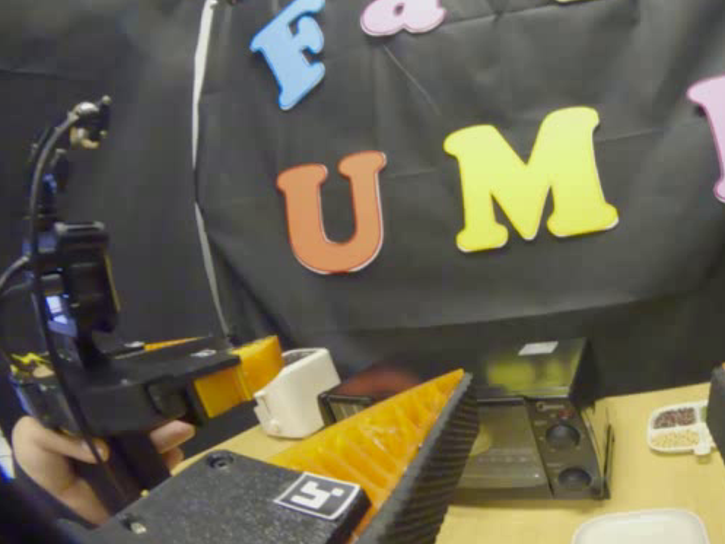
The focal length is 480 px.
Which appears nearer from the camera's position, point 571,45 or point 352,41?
point 571,45

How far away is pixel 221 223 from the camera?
132.7 centimetres

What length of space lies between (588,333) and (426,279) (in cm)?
37.8

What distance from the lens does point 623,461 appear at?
1.755 ft

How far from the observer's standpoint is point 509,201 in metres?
0.928

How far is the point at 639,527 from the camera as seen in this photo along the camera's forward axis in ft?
1.276

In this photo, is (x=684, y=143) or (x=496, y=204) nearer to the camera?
(x=684, y=143)

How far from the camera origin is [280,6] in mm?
1195

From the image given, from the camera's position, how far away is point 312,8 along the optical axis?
3.700 feet

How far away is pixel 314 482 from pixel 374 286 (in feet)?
3.334

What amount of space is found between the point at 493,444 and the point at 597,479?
0.436 ft

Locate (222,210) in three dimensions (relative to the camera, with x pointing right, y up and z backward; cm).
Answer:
(-42.9, 17.3, -132.0)

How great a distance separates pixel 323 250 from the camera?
116.3 centimetres

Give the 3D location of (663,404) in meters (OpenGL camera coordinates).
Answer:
(0.470, -0.281, -0.638)

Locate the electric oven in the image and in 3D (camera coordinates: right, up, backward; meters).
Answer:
[531,426], at (0.170, -0.203, -0.476)

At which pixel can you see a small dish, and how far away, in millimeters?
(680,428), 529 millimeters

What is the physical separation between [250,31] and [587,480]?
149.6 centimetres

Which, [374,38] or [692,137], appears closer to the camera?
[692,137]

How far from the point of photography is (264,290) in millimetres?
1275
